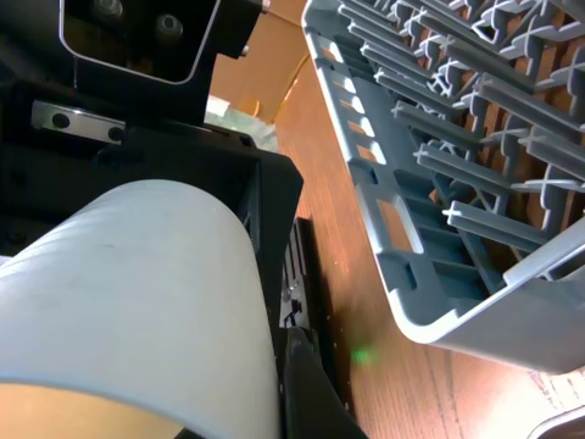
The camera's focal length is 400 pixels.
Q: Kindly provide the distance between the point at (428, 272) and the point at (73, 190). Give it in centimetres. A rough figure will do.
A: Best guess: 21 centimetres.
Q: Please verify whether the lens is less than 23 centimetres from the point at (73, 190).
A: Yes.
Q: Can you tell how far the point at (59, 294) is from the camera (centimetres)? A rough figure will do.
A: Depth: 6 centimetres.
